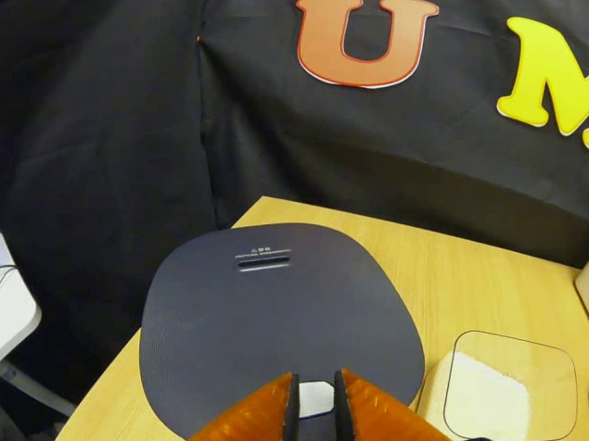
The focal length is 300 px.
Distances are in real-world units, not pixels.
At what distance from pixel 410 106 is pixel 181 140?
592 mm

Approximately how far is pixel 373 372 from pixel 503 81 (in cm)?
62.3

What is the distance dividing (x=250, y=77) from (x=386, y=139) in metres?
0.37

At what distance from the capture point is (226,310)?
21.4 cm

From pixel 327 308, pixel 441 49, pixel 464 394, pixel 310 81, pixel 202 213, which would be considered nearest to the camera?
pixel 327 308

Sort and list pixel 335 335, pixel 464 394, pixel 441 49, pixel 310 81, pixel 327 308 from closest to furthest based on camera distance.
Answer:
1. pixel 335 335
2. pixel 327 308
3. pixel 464 394
4. pixel 441 49
5. pixel 310 81

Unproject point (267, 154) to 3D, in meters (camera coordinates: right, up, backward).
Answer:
(-0.073, 0.202, -0.766)

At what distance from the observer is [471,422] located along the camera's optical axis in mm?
226

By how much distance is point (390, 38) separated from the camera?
493mm

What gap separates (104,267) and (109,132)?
18.26 inches

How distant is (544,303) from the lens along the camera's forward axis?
16.32 inches

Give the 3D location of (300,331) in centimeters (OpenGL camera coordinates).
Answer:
(0.3, -9.1, -20.0)

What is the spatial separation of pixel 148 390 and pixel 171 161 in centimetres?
74.1

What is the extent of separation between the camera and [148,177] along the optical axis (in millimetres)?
752

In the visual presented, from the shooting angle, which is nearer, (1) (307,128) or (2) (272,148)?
(1) (307,128)

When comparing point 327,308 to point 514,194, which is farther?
point 514,194

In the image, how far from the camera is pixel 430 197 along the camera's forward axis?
2.035ft

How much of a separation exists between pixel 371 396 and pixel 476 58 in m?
0.66

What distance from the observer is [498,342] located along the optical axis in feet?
1.14

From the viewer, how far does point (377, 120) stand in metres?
0.59

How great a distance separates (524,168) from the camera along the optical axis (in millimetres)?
466

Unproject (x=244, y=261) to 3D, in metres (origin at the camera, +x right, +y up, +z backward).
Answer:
(-0.047, -0.042, -0.265)
